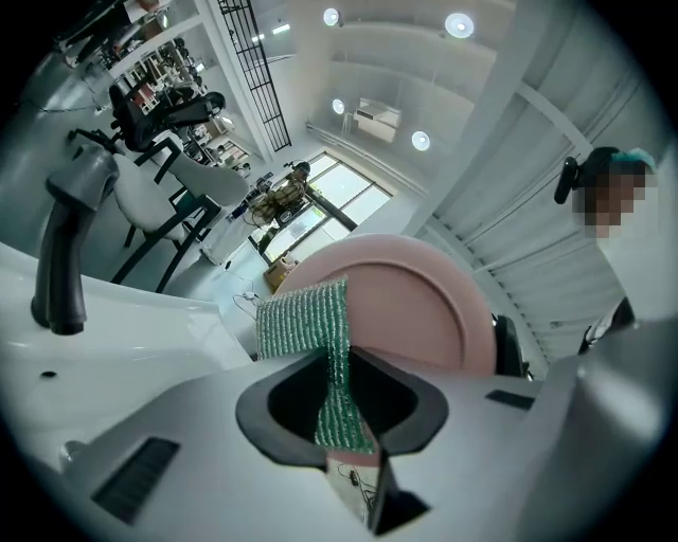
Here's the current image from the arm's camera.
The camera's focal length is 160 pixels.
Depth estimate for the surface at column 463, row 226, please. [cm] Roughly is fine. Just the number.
176

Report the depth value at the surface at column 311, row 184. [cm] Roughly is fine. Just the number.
491

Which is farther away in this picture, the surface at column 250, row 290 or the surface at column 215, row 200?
surface at column 250, row 290

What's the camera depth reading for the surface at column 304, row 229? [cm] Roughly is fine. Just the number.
452

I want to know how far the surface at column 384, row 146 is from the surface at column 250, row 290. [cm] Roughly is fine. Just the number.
545

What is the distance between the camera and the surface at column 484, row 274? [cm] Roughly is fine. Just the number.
182

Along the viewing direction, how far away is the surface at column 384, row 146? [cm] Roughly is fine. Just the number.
424

